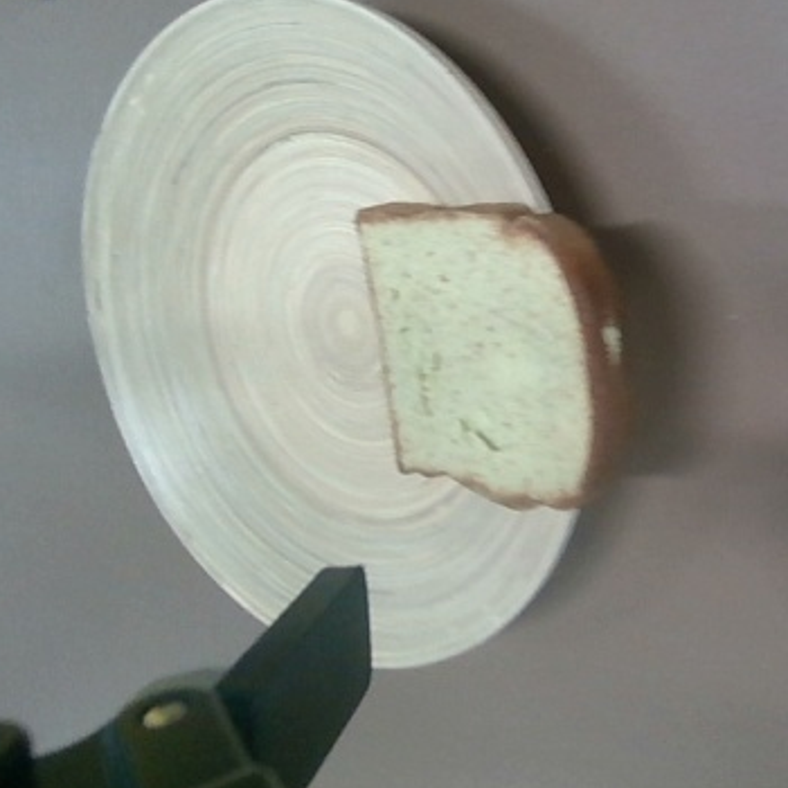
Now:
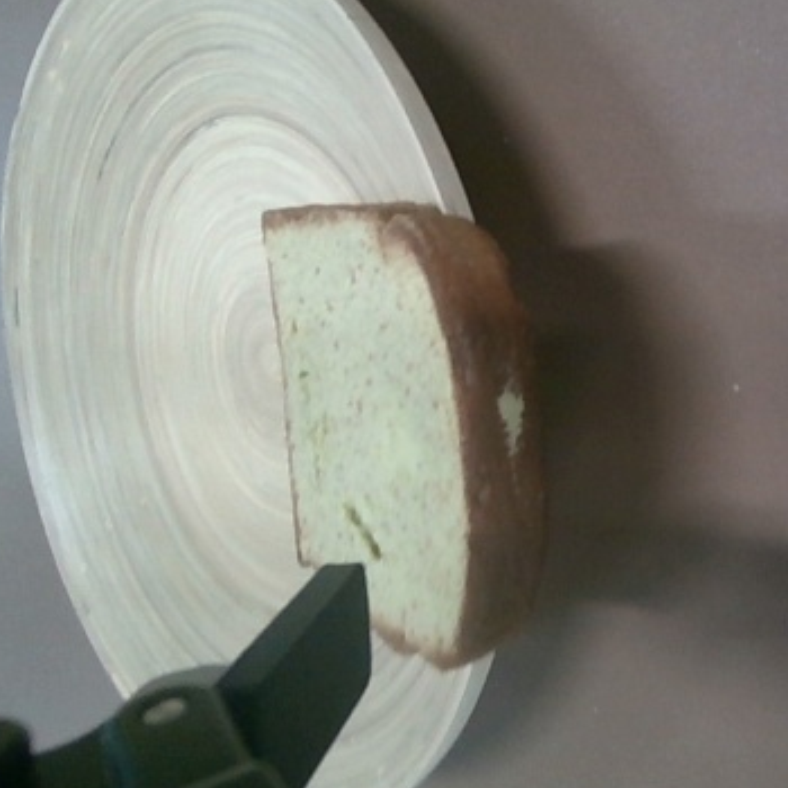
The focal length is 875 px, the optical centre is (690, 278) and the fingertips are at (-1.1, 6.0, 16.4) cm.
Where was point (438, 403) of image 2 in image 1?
[561, 336]
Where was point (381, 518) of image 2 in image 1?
[503, 420]
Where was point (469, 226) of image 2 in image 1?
[562, 219]
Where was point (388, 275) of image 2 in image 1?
[513, 256]
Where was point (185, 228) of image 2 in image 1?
[258, 222]
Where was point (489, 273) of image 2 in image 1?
[589, 251]
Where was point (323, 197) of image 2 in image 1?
[399, 196]
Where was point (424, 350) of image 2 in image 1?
[549, 303]
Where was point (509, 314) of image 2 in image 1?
[605, 276]
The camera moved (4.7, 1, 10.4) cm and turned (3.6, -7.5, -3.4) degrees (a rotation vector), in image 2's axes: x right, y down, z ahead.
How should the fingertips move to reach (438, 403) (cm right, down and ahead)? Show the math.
Same point in image 1: (561, 336)
Lens distortion: small
Corrected for the turn = (561, 336) rotated by (-3.6, 7.5, 3.4) degrees = (671, 386)
Disparity in x = 671 - 438 = 233 px
Pixels from centre = 671 - 690 = -19 px
Depth = (focal length × move right - pixels from centre × move ahead) / disparity = (875 × 4.7 - (-19) × 10.4) / 233 = (4112.5 - (-197.6)) / 233 = 4310.1 / 233 = 18.5 cm
Right of the camera = (x - centre x) × depth / focal length = (438 - 690) × 18.5 / 875 = -5.3 cm
Down from the camera = (y - centre y) × depth / focal length = (403 - 278) × 18.5 / 875 = 2.6 cm
From the fingertips = (right, down, depth) - fingertips = (-5.3, 2.6, 18.5) - (-1.1, 6.0, 16.4) = (-4.2, -3.4, 2.1) cm
Between the fingers? no
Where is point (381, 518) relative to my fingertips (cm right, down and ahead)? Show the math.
Same point in image 1: (503, 420)
Lens distortion: small
Corrected for the turn = (503, 420) rotated by (-3.6, 7.5, 3.4) degrees = (609, 466)
Disparity in x = 609 - 381 = 228 px
Pixels from centre = 609 - 690 = -81 px
Depth = (focal length × move right - pixels from centre × move ahead) / disparity = (875 × 4.7 - (-81) × 10.4) / 228 = (4112.5 - (-842.4)) / 228 = 4954.9 / 228 = 21.7 cm
Right of the camera = (x - centre x) × depth / focal length = (381 - 690) × 21.7 / 875 = -7.7 cm
Down from the camera = (y - centre y) × depth / focal length = (518 - 278) × 21.7 / 875 = 6.0 cm
From the fingertips = (right, down, depth) - fingertips = (-7.7, 6.0, 21.7) - (-1.1, 6.0, 16.4) = (-6.6, 0.0, 5.3) cm
Between the fingers? no
